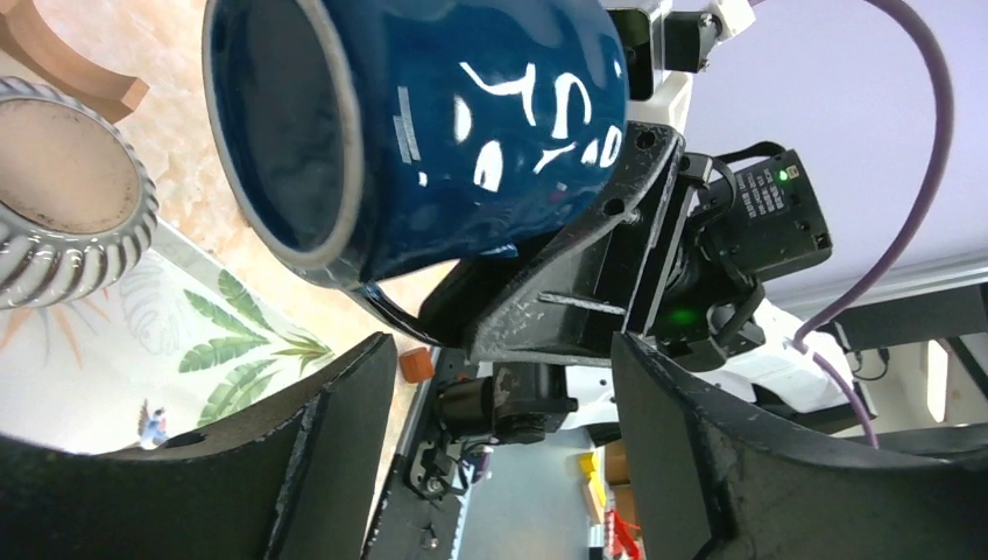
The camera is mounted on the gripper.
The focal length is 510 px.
> Determine if the mug at <416, 117> is positioned left of the end effector. Yes or no?
yes
> Depth to the mug at <416, 117>, please. (in m)
0.095 m
